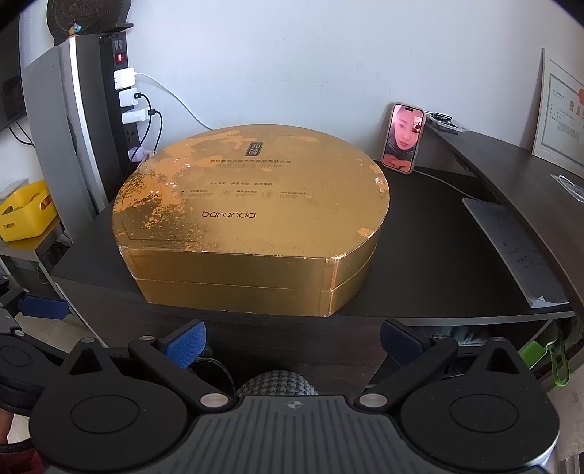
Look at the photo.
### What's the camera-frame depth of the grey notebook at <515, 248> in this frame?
~381 millimetres

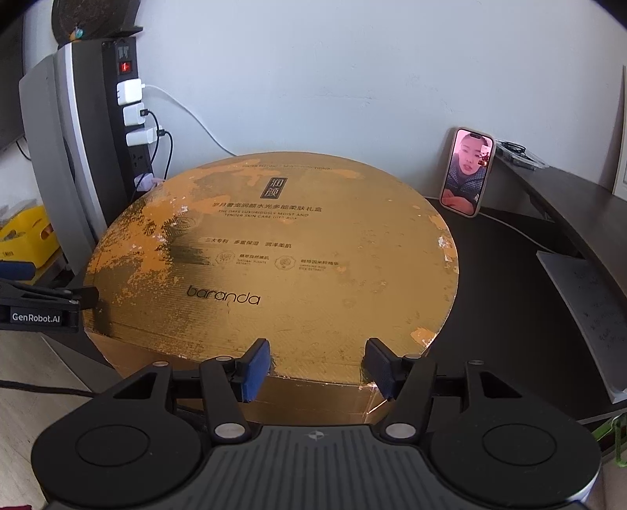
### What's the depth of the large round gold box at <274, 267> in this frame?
~216 millimetres

